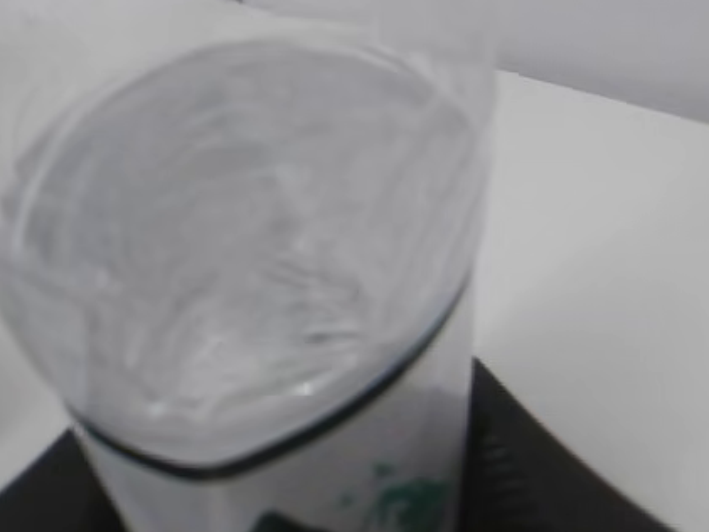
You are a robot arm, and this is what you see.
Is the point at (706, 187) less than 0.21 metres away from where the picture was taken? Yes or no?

no

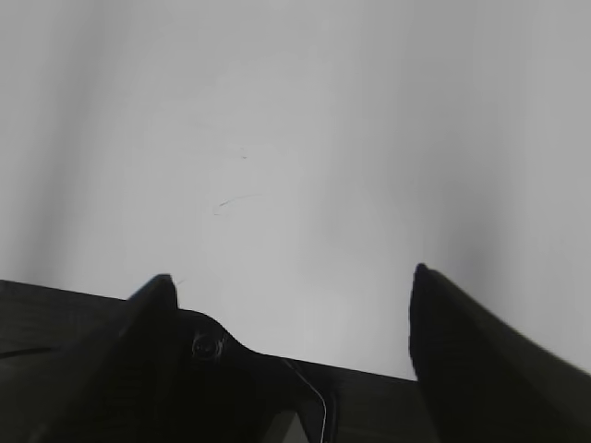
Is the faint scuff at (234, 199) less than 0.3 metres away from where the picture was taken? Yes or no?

no

